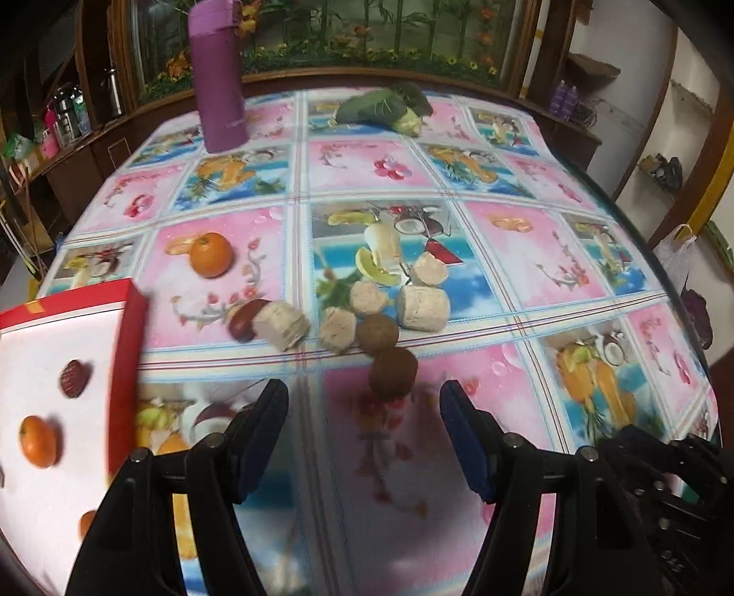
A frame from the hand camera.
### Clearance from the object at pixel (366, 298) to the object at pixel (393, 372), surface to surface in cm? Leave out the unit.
3

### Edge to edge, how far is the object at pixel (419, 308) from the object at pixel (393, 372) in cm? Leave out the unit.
2

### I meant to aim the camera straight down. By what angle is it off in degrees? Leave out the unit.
37

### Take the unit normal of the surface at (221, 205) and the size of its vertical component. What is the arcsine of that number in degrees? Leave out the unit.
90

